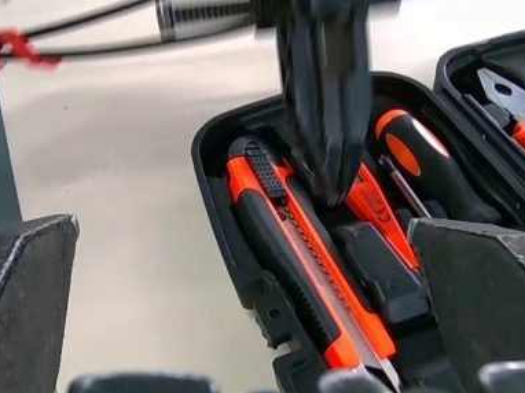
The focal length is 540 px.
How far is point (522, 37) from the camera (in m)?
0.310
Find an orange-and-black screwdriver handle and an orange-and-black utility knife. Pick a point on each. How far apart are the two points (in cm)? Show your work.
Orange-and-black screwdriver handle: at (415, 150), depth ≈ 26.8 cm
Orange-and-black utility knife: at (285, 232), depth ≈ 25.0 cm
Offset across the image ≈ 7.8 cm
Depth offset = 26.8 − 25.0 = 1.8 cm
Straight-line distance = √(offset across the image² + depth offset²) = √(7.8² + 1.8²) = 8.0 cm
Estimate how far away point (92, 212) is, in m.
0.291
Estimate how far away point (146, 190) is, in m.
0.296
